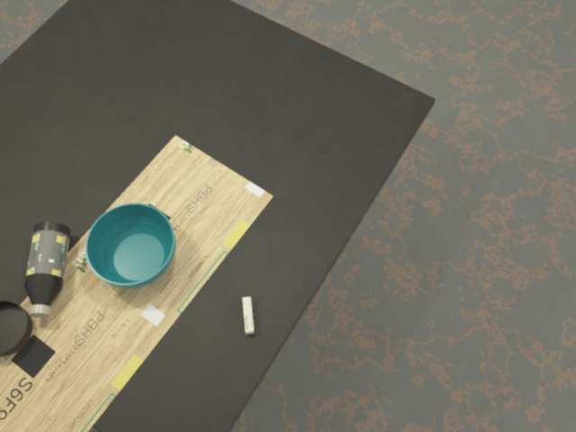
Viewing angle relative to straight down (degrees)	25
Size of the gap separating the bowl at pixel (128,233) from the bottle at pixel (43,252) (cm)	4.6
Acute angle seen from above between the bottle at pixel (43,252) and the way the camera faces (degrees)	3
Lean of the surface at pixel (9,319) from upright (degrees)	90
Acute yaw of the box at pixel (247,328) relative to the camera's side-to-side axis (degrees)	83
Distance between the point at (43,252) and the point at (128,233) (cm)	13.6
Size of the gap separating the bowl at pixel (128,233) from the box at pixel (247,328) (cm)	12.6
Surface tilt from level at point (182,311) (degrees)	3
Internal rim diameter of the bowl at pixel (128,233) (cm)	13.5
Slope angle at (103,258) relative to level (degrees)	57
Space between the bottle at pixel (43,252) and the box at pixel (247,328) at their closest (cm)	28.8
